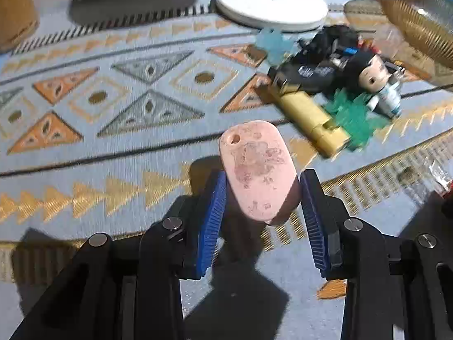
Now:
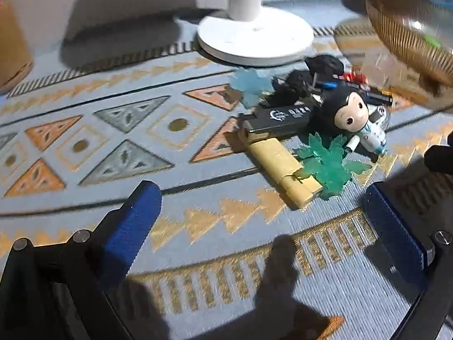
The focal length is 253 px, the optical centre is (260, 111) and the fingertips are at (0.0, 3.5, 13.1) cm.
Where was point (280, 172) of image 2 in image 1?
[311, 123]
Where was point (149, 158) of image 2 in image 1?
[176, 108]
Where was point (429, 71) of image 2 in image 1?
[433, 51]
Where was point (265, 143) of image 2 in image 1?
[295, 96]
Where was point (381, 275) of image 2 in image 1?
[407, 223]
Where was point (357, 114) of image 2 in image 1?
[378, 75]
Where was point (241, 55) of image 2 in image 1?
[262, 19]
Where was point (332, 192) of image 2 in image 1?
[357, 144]
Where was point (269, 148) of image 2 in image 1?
[298, 101]
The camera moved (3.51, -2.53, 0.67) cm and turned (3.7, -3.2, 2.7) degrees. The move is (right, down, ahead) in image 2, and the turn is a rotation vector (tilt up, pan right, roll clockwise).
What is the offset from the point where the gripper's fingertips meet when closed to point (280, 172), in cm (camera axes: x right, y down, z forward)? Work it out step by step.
Same point in image 1: (311, 123)
Lens distortion: small
With the camera's turn undone = (311, 123) rotated by (-3.7, 3.2, -2.7) degrees = (327, 137)
Parallax in x = 327 - 280 = 47 px
Pixels from centre = 327 - 260 = 67 px
Depth = (focal length * move right - pixels from centre * move ahead) / parallax = (253 * 3.51 - 67 * 0.67) / 47 = (888.03 - 44.89) / 47 = 843.14 / 47 = 17.9 cm
Right of the camera = (x - centre x) * depth / focal length = (280 - 260) * 17.9 / 253 = 1.4 cm
Down from the camera = (y - centre y) * depth / focal length = (172 - 111) * 17.9 / 253 = 4.3 cm
From the fingertips = (right, down, depth) - fingertips = (1.4, 4.3, 17.9) - (0.0, 3.5, 13.1) = (1.4, 0.8, 4.8) cm
If I closed now, would that point be between the fingertips? no
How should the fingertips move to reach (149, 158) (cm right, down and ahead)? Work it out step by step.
Same point in image 1: (176, 108)
Lens distortion: too large to triangulate
Depth by eye ~ 19.0 cm
Right of the camera ~ -9.0 cm
Down from the camera ~ 3.9 cm
From the fingertips = (right, down, depth) - fingertips = (-9.0, 3.9, 19.0) - (0.0, 3.5, 13.1) = (-9.0, 0.4, 5.9) cm
If I closed now, would that point be between the fingertips? no
